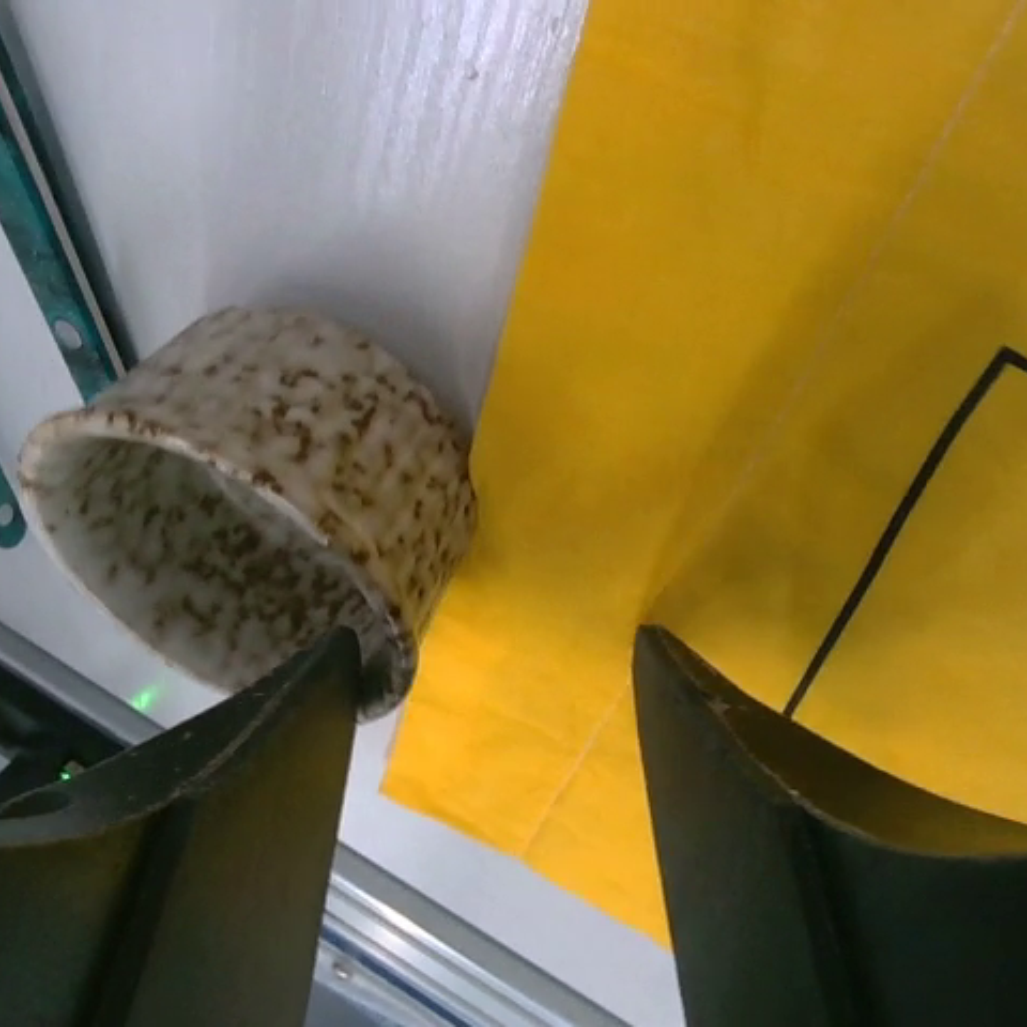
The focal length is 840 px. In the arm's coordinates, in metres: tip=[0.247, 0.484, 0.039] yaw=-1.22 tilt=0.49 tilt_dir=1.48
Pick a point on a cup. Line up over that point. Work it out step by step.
Cup: pixel (262, 491)
Going straight down, the gripper lands at: (521, 595)
Error right in the image ≈ -0.021 m
Error up in the image ≈ 0.041 m
Image right, in the arm's axes = (cos(yaw), sin(yaw)) = (cos(-1.22), sin(-1.22)) = (0.344, -0.939)
Image up, in the arm's axes = (-sin(yaw), cos(yaw)) = (0.939, 0.344)
Move = error right · image right + error up · image up = -0.021 · (0.344, -0.939) + 0.041 · (0.939, 0.344) = (0.031, 0.034) m
New position = tip + move = (0.247, 0.484) + (0.031, 0.034) = (0.278, 0.518) m
Length of the move = √(0.031² + 0.034²) = 0.046 m
Lined up before moving (within 0.02 m)? 0.046 ≥ 0.02, so no
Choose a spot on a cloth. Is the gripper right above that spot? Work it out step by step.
Cloth: pixel (841, 411)
Going straight down, the gripper lands at: (521, 595)
Error right in the image ≈ 0.046 m
Error up in the image ≈ 0.053 m
Image right, in the arm's axes = (cos(yaw), sin(yaw)) = (cos(-1.22), sin(-1.22)) = (0.344, -0.939)
Image up, in the arm's axes = (-sin(yaw), cos(yaw)) = (0.939, 0.344)
Move = error right · image right + error up · image up = 0.046 · (0.344, -0.939) + 0.053 · (0.939, 0.344) = (0.066, -0.025) m
New position = tip + move = (0.247, 0.484) + (0.066, -0.025) = (0.313, 0.459) m
Length of the move = √(0.066² + (-0.025)²) = 0.071 m
Lined up (within 0.02 m)? 0.071 ≥ 0.02, so no
